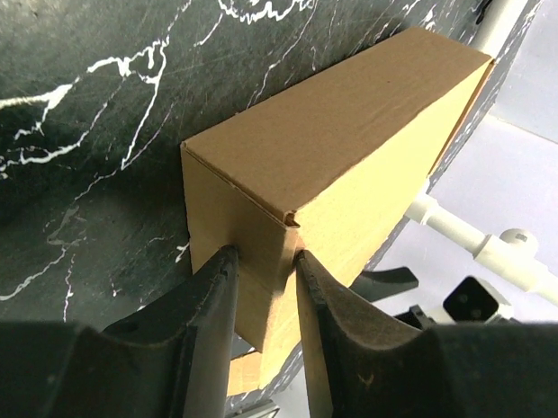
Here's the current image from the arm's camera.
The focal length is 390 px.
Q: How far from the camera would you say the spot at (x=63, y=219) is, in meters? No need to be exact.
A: About 0.11 m
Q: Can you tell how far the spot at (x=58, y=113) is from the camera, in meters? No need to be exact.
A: About 0.10 m
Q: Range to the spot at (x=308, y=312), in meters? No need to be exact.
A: About 0.10 m
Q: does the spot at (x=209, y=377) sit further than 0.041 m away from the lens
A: Yes
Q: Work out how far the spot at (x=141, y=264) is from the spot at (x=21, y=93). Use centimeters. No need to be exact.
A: About 9 cm
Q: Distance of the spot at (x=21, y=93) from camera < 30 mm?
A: No
